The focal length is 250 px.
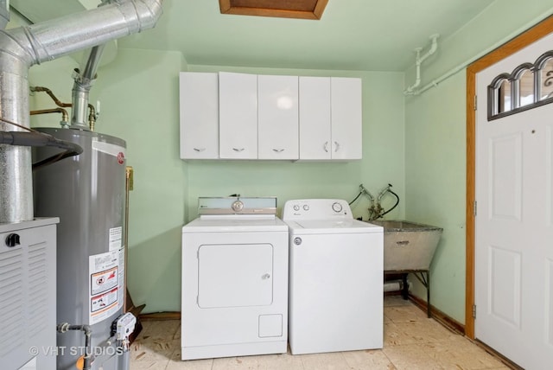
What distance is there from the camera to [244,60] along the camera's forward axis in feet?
8.13

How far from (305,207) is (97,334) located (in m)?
1.71

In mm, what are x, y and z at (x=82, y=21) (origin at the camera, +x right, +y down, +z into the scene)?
(-876, -740, 1124)

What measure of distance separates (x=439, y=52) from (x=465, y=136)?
0.85 m

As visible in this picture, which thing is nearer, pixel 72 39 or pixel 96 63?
pixel 72 39

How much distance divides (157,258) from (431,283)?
262 cm

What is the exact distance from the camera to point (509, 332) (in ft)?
5.39

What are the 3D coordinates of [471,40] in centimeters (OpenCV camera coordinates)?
(151, -112, 193)

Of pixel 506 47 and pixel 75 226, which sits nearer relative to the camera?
pixel 75 226

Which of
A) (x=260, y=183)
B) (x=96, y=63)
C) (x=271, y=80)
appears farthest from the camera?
(x=260, y=183)

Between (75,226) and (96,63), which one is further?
(96,63)

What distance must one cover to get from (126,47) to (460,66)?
2.88m

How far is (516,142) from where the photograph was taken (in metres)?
1.60

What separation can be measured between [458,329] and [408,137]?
1850 millimetres

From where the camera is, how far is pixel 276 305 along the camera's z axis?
1774 mm

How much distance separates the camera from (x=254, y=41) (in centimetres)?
215

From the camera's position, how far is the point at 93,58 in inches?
54.6

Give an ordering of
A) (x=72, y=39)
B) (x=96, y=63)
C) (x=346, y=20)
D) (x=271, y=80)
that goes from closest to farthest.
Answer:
(x=72, y=39), (x=96, y=63), (x=346, y=20), (x=271, y=80)

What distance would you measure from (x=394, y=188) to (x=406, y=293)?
44.4 inches

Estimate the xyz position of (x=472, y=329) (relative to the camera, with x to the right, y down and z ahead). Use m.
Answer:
(1.51, 1.11, 1.91)

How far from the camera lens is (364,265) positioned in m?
1.81

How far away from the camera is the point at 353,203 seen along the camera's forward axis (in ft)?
9.04

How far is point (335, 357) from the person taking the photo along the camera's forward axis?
1.77 m
